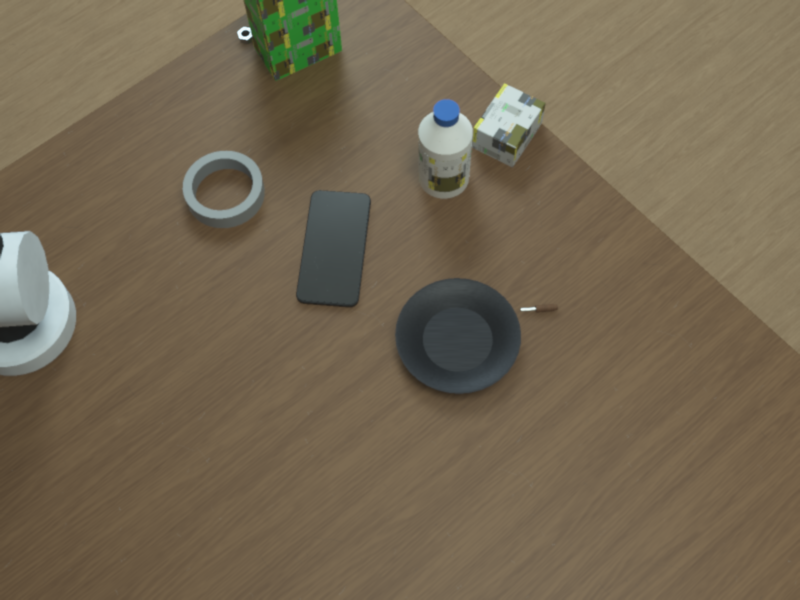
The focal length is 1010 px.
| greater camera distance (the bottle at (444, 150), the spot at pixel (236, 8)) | The spot at pixel (236, 8). |
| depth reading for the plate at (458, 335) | 1.19 m. |
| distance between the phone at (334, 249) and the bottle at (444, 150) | 0.18 m. |
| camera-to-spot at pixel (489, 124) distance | 1.26 m. |
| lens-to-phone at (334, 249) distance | 1.23 m. |
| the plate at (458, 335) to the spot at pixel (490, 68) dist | 1.40 m. |
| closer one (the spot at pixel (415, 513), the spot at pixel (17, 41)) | The spot at pixel (415, 513). |
